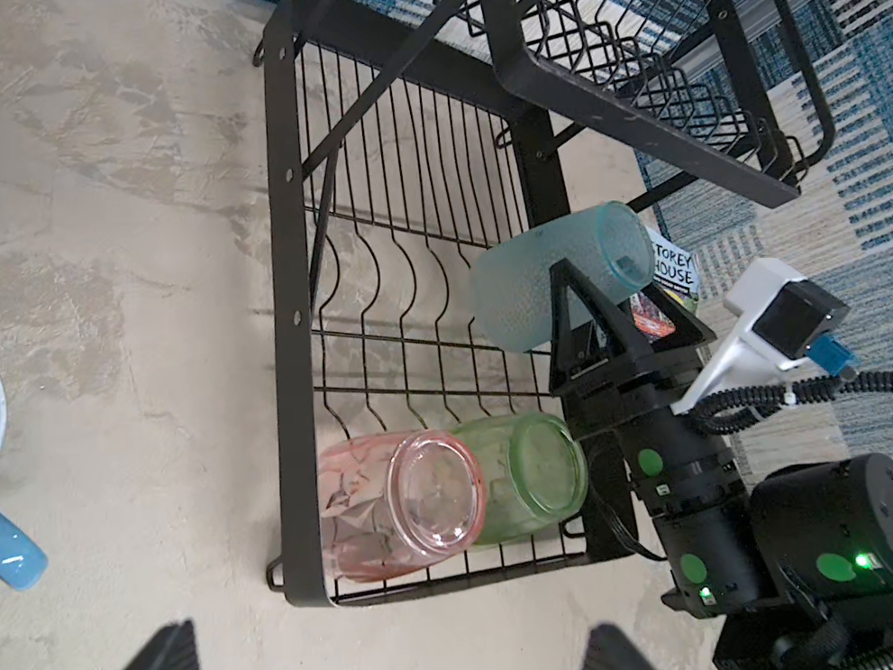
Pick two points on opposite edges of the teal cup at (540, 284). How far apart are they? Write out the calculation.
Real size ≈ 13.6 cm
Edge pixels: (475, 318), (647, 231)
Size in the image = √((647 − 475)² + (318 − 231)²) = 193 px
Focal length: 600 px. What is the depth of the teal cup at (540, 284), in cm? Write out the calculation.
Depth = focal length × real size ÷ size in the image = 600 × 13.6 ÷ 193 = 42.3 cm
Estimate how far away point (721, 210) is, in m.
0.796
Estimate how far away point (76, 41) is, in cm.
41.2
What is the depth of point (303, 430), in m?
0.349
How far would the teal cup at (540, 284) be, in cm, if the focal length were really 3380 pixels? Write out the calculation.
Depth = focal length × real size ÷ size in the image = 3380 × 13.6 ÷ 193 = 238.2 cm
